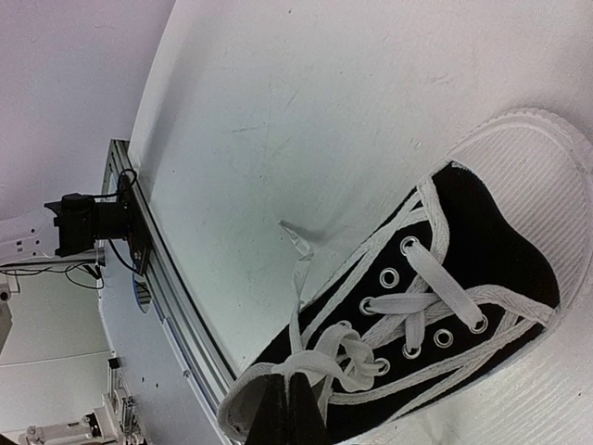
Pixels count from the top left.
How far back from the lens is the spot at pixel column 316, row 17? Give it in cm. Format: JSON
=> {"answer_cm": 21.8}
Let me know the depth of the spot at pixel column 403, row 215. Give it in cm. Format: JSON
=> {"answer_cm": 12.9}
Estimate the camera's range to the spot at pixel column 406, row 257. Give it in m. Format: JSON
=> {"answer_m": 0.124}
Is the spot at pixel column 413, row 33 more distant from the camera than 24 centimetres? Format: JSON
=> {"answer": false}
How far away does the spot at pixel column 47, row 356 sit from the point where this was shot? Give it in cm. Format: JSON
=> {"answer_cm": 127.0}
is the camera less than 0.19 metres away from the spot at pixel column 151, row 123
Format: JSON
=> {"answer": false}
